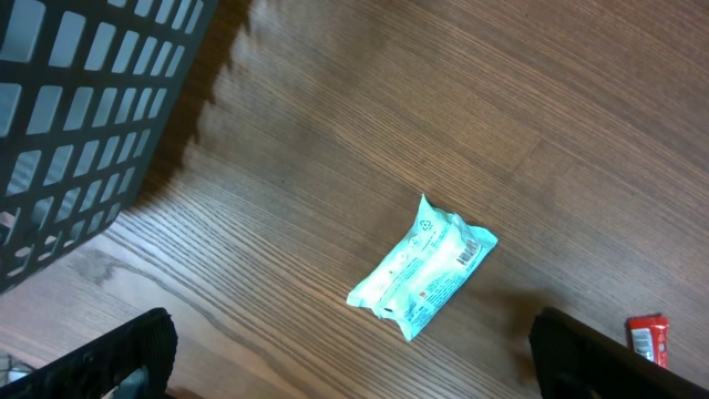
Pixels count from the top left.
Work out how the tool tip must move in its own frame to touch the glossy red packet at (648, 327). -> right 294 mm, down 198 mm, forward 193 mm
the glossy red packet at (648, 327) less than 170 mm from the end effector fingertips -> no
